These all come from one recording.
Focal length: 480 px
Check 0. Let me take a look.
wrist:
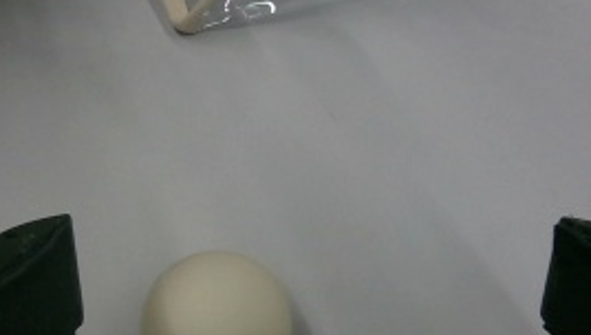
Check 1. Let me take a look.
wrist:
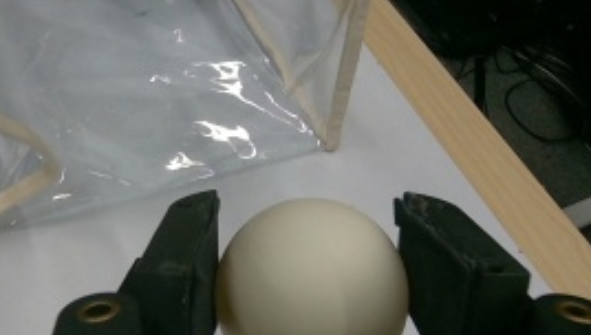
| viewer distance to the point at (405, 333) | 28.7 centimeters |
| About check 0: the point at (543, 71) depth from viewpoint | 22.9 centimeters |
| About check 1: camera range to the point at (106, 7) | 37.9 centimeters |
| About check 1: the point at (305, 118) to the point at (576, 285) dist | 24.5 centimeters |
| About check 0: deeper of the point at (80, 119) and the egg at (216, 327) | the point at (80, 119) |
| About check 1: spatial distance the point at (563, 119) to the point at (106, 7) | 156.0 centimeters |
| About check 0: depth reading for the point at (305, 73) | 21.4 centimeters |
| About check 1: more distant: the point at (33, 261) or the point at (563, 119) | the point at (563, 119) |
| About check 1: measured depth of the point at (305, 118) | 37.0 centimeters |
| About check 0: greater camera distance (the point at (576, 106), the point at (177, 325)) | the point at (576, 106) |
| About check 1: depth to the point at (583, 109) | 157.9 centimeters |
